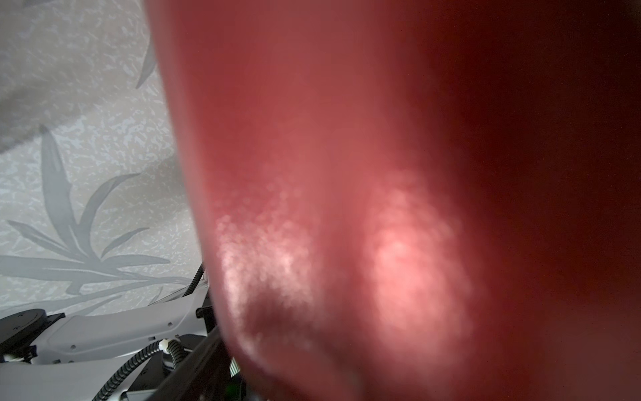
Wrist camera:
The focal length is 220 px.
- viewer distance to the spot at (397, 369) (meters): 0.065
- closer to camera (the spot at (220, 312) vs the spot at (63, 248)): spot at (220, 312)
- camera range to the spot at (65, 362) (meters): 0.263
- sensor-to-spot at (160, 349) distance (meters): 0.229
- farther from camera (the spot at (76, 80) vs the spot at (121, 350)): spot at (76, 80)
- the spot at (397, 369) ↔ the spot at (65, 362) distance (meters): 0.394
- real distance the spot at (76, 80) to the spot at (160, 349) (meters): 0.424
